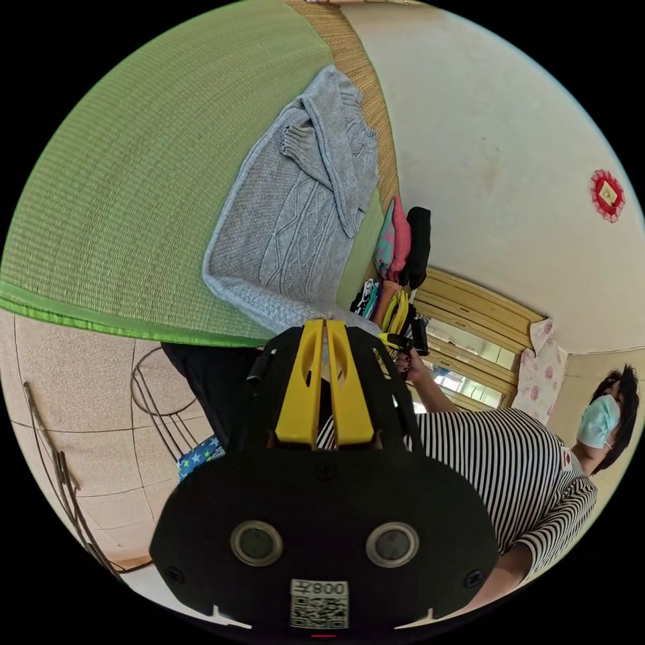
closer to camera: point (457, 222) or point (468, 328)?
point (457, 222)
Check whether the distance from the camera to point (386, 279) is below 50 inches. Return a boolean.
true
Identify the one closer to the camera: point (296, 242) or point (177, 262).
point (177, 262)
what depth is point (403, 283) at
38.2 inches
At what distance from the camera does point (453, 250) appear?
46.5 inches
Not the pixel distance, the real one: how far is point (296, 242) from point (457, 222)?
44.1 inches
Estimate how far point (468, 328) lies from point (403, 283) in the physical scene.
38.3 inches
